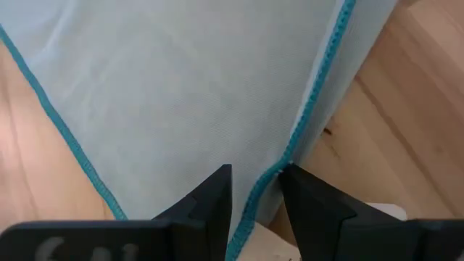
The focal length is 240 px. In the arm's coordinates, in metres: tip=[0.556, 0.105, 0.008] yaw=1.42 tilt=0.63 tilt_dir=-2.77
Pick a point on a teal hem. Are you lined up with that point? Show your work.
Teal hem: pixel (290, 145)
Spot straight below the gripper: (258, 174)
Gap right in the image: about 0.015 m
Gap up in the image: about 0.013 m
Image right, in the arm's axes = (cos(yaw), sin(yaw)) = (cos(1.42), sin(1.42)) = (0.150, 0.989)
Image up, in the arm's axes = (-sin(yaw), cos(yaw)) = (-0.989, 0.150)
Move = gap right * image right + gap up * image up = 0.015 * (0.150, 0.989) + 0.013 * (-0.989, 0.150) = (-0.011, 0.017) m
New position = tip + move = (0.556, 0.105) + (-0.011, 0.017) = (0.545, 0.122) m
Distance to move = sqrt((-0.011)^2 + 0.017^2) = 0.02025 m
Lined up (within 0.02 m)? 0.02025 >= 0.02, so no
